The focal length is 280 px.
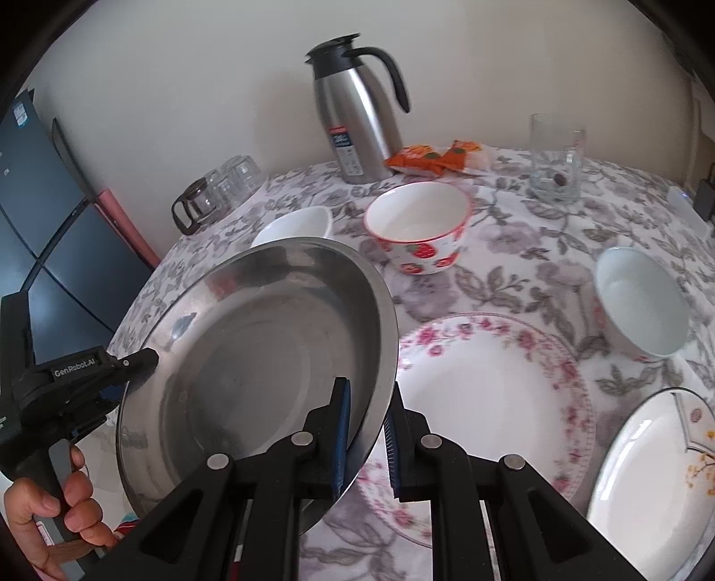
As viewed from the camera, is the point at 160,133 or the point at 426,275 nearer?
the point at 426,275

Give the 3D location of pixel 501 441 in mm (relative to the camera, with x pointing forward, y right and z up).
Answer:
(169, 103, -94)

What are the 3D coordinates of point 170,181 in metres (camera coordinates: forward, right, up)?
(0.786, -0.749, 0.524)

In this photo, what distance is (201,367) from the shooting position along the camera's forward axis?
196 mm

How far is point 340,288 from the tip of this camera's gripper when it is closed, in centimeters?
7.8

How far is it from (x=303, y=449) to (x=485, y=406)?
0.166m

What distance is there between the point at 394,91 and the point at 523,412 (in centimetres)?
44.4

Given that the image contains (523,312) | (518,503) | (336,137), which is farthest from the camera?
(336,137)

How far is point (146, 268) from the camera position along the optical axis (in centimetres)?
120.3

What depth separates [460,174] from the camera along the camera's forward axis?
1.248ft

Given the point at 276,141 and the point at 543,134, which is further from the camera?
the point at 276,141

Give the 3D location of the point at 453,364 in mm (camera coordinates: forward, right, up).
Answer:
(219, 76, -41)

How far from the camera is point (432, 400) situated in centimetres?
20.8

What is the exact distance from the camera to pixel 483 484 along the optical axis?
0.203ft

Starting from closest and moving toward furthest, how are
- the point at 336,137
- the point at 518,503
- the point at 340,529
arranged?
the point at 518,503
the point at 340,529
the point at 336,137

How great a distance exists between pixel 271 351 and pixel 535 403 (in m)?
0.201

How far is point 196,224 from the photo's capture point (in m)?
0.594

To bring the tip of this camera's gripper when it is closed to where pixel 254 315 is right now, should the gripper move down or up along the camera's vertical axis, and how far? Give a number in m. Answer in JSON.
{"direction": "up", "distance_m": 0.036}

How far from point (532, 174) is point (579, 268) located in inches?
6.71

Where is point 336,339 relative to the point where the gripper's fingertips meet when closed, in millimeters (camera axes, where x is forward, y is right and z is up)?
(39, -17, 22)

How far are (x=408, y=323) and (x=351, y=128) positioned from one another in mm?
339

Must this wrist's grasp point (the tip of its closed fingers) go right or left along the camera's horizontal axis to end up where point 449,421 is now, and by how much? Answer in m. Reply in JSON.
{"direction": "right", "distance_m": 0.066}

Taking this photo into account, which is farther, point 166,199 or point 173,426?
point 166,199

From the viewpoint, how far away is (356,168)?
0.436 m

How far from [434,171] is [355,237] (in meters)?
0.175

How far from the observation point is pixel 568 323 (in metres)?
0.204

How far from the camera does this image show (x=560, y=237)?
0.258 meters
